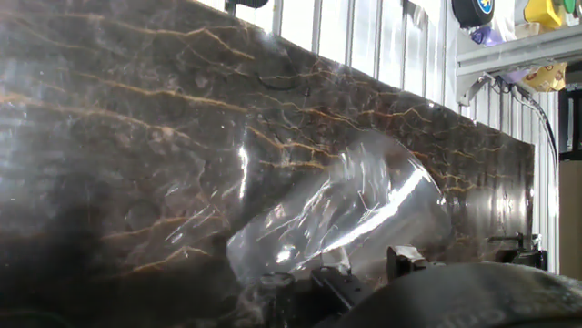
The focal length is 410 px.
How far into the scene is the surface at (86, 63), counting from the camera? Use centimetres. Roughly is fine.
Roughly 24 cm
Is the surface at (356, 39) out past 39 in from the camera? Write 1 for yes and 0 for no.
0
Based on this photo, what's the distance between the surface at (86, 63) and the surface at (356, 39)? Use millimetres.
Roughly 247 mm
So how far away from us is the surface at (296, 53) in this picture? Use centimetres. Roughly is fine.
Roughly 35 cm
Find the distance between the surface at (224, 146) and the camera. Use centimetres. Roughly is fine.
Roughly 30 cm
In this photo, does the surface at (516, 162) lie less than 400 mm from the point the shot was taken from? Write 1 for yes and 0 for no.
0
